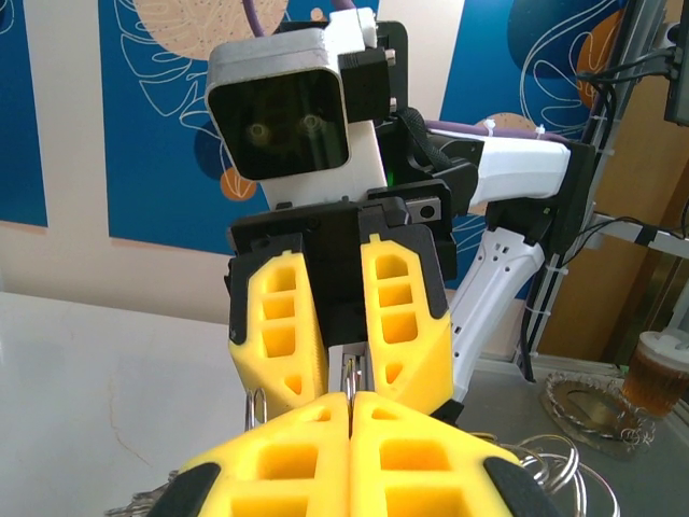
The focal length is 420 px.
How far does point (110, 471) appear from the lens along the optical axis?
1.551 ft

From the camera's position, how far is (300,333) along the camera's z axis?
13.2cm

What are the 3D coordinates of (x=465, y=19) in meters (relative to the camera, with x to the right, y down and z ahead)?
(0.178, -0.351, 0.619)

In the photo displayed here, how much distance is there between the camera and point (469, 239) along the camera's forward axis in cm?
72.6

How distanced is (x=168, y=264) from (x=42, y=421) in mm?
324

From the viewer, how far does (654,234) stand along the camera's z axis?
0.646 meters

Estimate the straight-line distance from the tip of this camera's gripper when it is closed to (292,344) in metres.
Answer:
0.046

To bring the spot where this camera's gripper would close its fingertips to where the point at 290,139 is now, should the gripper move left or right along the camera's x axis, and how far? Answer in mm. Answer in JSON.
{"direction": "left", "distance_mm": 20}

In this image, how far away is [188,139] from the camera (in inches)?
27.43

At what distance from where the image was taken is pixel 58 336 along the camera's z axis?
2.223ft

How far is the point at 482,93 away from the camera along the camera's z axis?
2.150 feet

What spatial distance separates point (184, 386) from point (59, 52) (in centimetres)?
55.3

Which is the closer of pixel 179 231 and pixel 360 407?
pixel 360 407

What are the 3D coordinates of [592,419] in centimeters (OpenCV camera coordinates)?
(39.6, 25.8, 67.0)

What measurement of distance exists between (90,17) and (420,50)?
0.502 metres

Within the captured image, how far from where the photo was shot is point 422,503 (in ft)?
0.198

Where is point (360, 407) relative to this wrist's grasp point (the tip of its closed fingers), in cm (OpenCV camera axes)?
(0.1, -0.6, -1.1)

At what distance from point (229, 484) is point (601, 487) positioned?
0.667 metres

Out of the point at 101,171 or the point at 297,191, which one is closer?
the point at 297,191

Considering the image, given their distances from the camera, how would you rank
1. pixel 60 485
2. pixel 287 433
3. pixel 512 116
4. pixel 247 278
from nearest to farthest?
pixel 287 433, pixel 247 278, pixel 60 485, pixel 512 116

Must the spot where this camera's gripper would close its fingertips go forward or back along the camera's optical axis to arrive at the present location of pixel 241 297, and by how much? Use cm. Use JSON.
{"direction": "forward", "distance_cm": 5.3}

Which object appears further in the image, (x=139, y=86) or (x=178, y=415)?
(x=139, y=86)

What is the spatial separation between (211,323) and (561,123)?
2.259 ft

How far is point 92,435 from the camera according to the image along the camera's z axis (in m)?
0.513

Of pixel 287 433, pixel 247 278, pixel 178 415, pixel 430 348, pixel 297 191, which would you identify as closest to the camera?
pixel 287 433

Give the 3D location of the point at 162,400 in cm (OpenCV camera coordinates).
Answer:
(-25.4, 19.7, 58.4)

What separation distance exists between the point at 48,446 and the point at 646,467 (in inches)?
31.05
